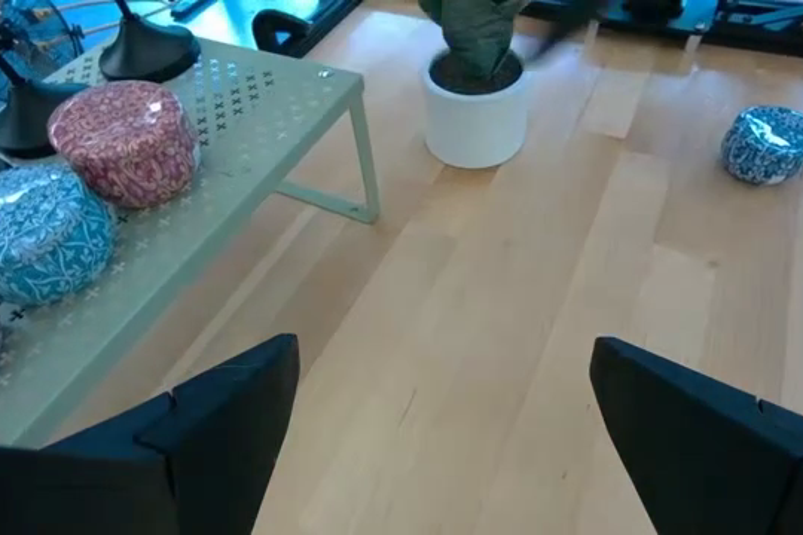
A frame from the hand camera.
If the left and right halves of the photo were swapped, would the stand @ x=153, y=51 end up in the left half? no
To lose sight of the blue patterned tin @ x=26, y=231 as quickly as possible by panning, which way should the camera go, right or left? right
